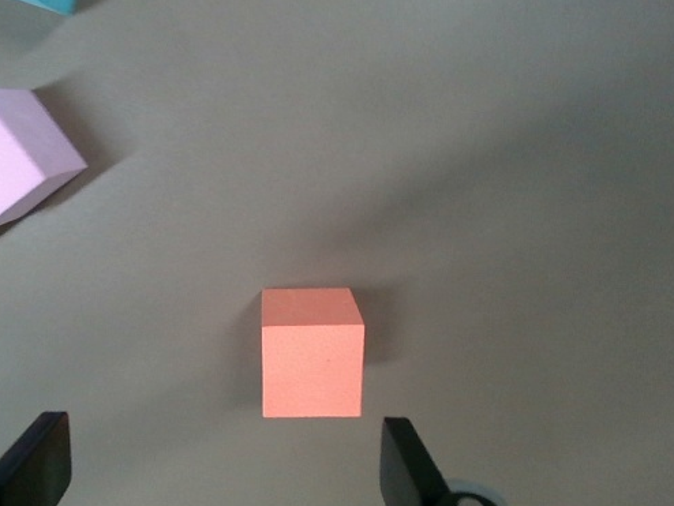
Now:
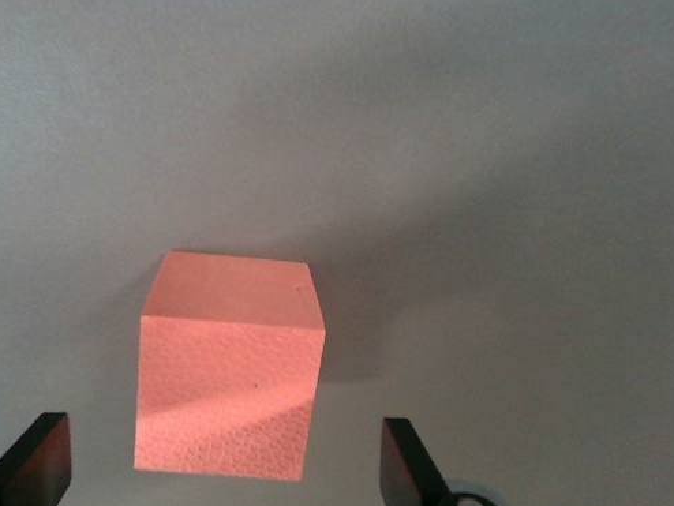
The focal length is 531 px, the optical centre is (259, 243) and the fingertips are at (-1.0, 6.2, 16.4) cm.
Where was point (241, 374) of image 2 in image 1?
[318, 354]
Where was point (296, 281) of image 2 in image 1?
[344, 299]
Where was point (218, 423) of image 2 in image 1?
[309, 384]
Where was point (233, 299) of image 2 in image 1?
[308, 312]
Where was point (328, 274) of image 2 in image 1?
[362, 293]
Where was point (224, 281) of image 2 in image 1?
[301, 303]
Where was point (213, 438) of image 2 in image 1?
[306, 393]
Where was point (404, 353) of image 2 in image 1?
[418, 338]
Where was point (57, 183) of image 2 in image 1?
[192, 256]
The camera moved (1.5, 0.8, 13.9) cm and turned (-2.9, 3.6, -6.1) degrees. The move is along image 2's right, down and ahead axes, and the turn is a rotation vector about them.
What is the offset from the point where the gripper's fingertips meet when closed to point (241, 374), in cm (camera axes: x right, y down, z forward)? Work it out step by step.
Match in image 1: (318, 354)
Lens distortion: small
Corrected for the turn = (318, 354) rotated by (2.9, -3.6, 6.1) degrees = (274, 330)
Disparity in y = 330 - 374 = -44 px
Pixels from centre = 330 - 243 = 87 px
Depth = (focal length * move down - pixels from centre * move ahead) / disparity = (531 * 0.8 - 87 * 13.9) / (-44) = (424.8 - 1209.3) / (-44) = -784.5 / (-44) = 17.8 cm
Right of the camera = (x - centre x) * depth / focal length = (241 - 259) * 17.8 / 531 = -0.6 cm
Down from the camera = (y - centre y) * depth / focal length = (374 - 243) * 17.8 / 531 = 4.4 cm
Offset = (right, down, depth) - fingertips = (-0.6, 4.4, 17.8) - (-1.0, 6.2, 16.4) = (0.4, -1.8, 1.4) cm
Is that point where the fingertips would close? no
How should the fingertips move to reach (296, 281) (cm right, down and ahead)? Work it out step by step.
Match in image 1: (344, 299)
Lens distortion: small
Corrected for the turn = (344, 299) rotated by (2.9, -3.6, 6.1) degrees = (305, 278)
Disparity in x = 305 - 296 = 9 px, too small to triangulate
Estimated depth ~ 20.4 cm
Right of the camera = (x - centre x) * depth / focal length = (296 - 259) * 20.4 / 531 = 1.4 cm
Down from the camera = (y - centre y) * depth / focal length = (281 - 243) * 20.4 / 531 = 1.5 cm
Offset = (right, down, depth) - fingertips = (1.4, 1.5, 20.4) - (-1.0, 6.2, 16.4) = (2.4, -4.7, 4.0) cm
Is that point where the fingertips would close? no
